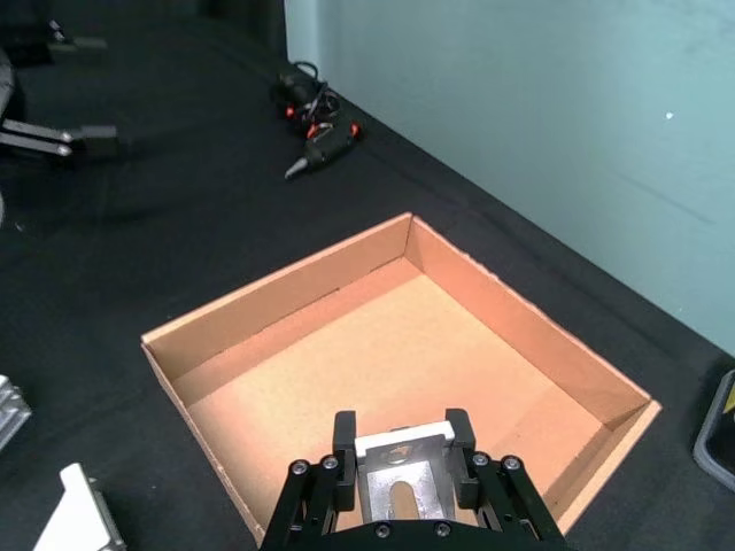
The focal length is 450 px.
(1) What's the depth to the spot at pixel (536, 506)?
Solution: 4.8 inches.
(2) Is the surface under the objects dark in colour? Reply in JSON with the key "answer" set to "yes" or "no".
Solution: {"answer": "yes"}
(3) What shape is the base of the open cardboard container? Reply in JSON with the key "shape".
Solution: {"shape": "rectangle"}
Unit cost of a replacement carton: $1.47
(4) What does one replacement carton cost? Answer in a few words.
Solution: $1.47 per carton
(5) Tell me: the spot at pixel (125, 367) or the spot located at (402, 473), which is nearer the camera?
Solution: The spot located at (402, 473).
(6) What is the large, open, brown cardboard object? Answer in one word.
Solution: Box
